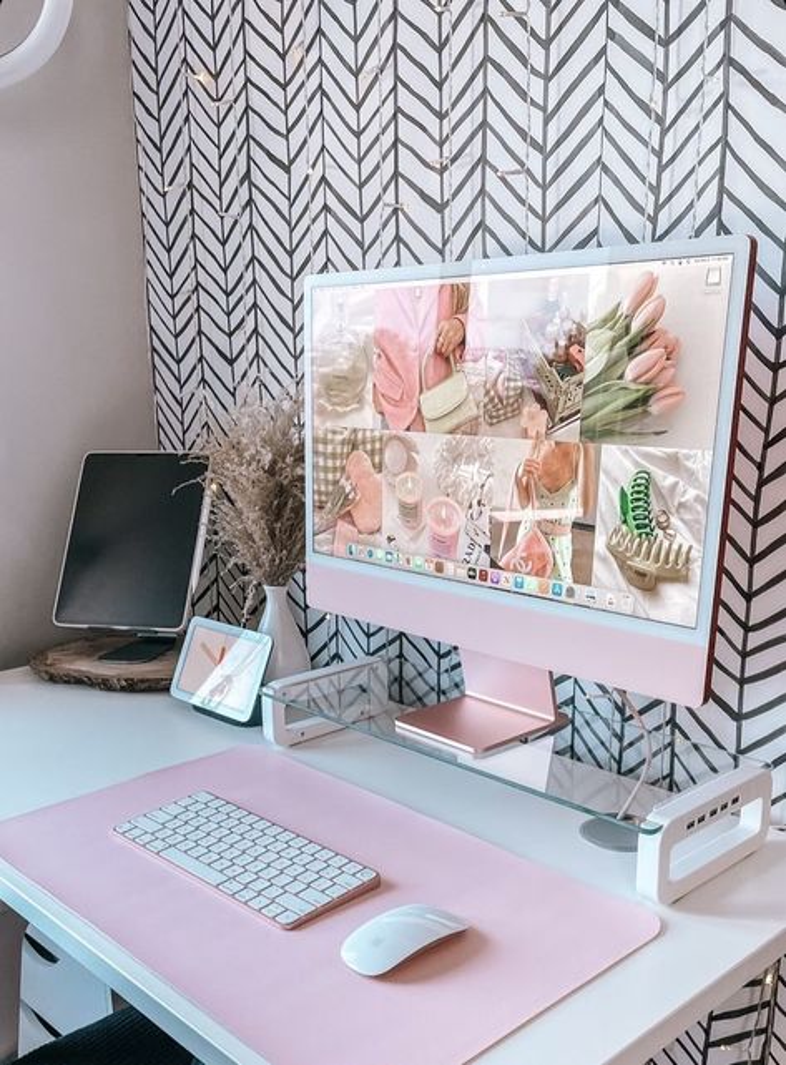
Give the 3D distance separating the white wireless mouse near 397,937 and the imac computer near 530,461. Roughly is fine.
approximately 44 cm
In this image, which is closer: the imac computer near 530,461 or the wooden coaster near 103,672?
the imac computer
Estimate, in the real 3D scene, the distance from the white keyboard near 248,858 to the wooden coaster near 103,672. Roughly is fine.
approximately 55 cm
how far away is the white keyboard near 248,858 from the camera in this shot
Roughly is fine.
approximately 132 cm
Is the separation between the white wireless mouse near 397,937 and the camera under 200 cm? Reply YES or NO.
YES
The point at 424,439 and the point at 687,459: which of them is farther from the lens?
the point at 424,439
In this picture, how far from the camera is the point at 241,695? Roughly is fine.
approximately 165 cm
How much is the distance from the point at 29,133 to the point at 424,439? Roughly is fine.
approximately 76 cm
